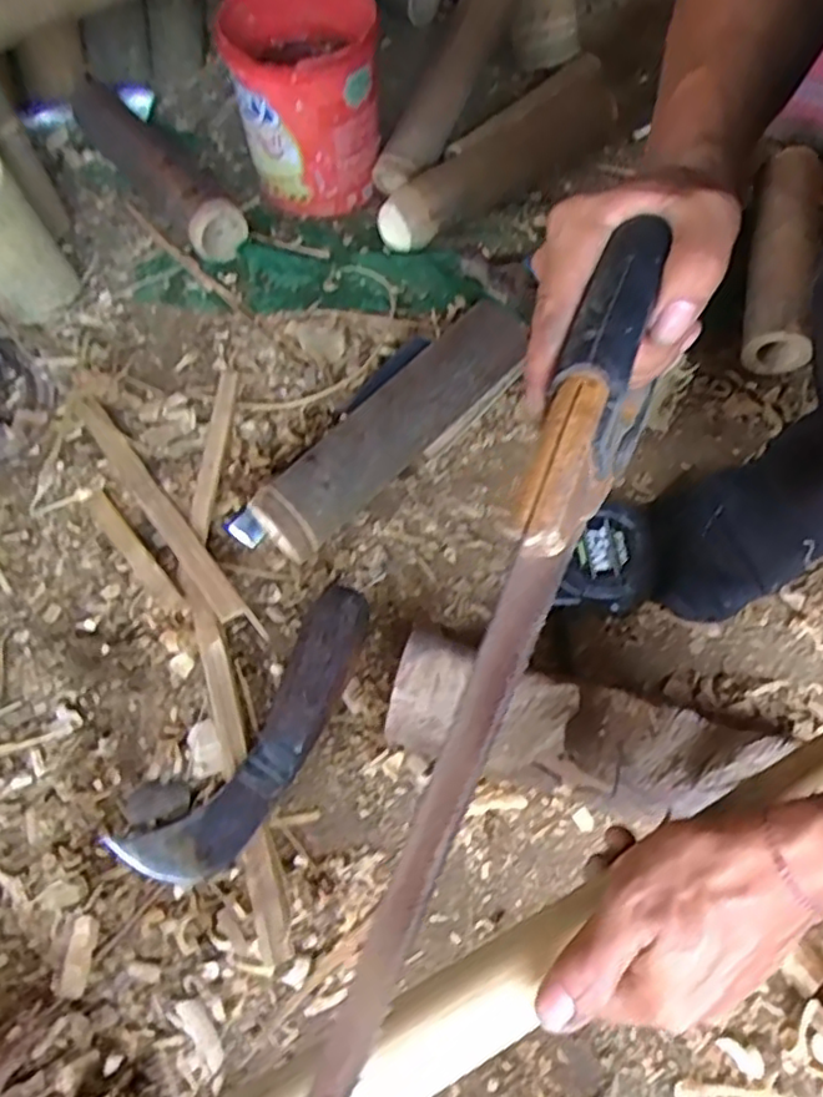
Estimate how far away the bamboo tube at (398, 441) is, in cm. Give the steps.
Edges: (271, 537), (522, 321)
Actual span across the view ≈ 26.4 cm
Span in the image = sqrt((522 - 271)^2 + (537 - 321)^2) = 331 px
Focal length ≈ 730 px
Distance from the camera = focal length * actual span / span in the image = 730 * 26.4 / 331 = 58.2 cm
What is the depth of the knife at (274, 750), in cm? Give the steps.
Edges: (368, 605), (134, 870)
Actual span across the view ≈ 23.5 cm
Span in the image = sqrt((368 - 134)^2 + (870 - 605)^2) = 354 px
Distance from the camera = focal length * actual span / span in the image = 730 * 23.5 / 354 = 48.5 cm
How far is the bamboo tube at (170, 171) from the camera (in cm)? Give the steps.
Edges: (77, 88), (239, 250)
Actual span across the view ≈ 23.3 cm
Span in the image = sqrt((239 - 77)^2 + (250 - 88)^2) = 229 px
Distance from the camera = focal length * actual span / span in the image = 730 * 23.3 / 229 = 74.3 cm
